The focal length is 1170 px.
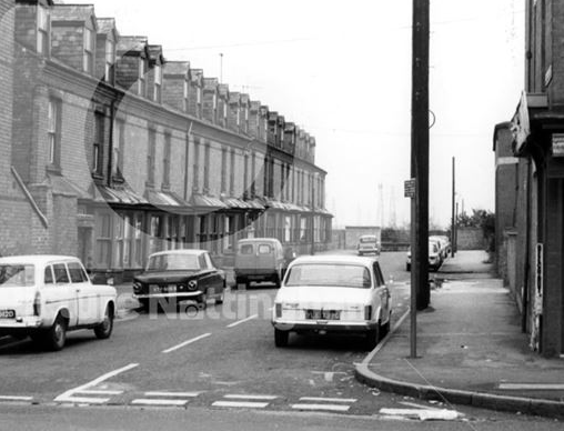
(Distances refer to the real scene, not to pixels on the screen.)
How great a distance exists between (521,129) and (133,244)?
25177 millimetres

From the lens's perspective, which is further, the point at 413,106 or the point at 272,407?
the point at 413,106

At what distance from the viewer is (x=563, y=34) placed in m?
17.6

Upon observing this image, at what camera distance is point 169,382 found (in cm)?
1614

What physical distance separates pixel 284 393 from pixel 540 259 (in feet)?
22.0

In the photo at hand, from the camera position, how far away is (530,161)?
82.7ft

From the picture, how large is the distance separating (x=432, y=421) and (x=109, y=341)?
1023cm

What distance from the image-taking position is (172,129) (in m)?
46.8

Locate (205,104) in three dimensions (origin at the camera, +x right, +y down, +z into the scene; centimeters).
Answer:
(-350, -508, 5374)

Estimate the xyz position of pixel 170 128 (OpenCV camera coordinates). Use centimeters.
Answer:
(-445, -347, 4651)

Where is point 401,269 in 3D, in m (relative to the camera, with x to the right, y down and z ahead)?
(5.82, 2.62, 58.40)

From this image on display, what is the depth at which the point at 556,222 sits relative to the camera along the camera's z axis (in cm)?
1828

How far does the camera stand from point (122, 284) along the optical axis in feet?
134

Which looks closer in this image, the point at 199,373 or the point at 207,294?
the point at 199,373

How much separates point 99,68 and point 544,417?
91.2ft

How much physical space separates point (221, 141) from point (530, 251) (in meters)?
32.3

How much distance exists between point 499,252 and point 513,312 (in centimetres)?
1943

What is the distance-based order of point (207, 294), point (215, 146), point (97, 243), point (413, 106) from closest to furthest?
1. point (413, 106)
2. point (207, 294)
3. point (97, 243)
4. point (215, 146)

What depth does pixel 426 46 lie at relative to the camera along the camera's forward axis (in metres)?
26.2

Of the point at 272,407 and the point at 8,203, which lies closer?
the point at 272,407

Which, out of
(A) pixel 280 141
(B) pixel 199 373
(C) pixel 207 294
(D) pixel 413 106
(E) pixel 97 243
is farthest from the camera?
(A) pixel 280 141

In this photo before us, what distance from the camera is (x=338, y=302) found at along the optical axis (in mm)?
19995

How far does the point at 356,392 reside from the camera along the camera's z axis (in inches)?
607
